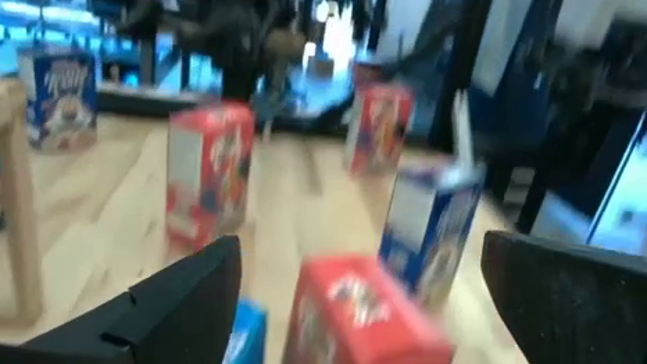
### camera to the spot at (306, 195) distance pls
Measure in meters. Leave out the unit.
0.589

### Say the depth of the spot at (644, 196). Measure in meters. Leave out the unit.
3.198

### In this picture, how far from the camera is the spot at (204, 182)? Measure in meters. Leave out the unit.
0.405

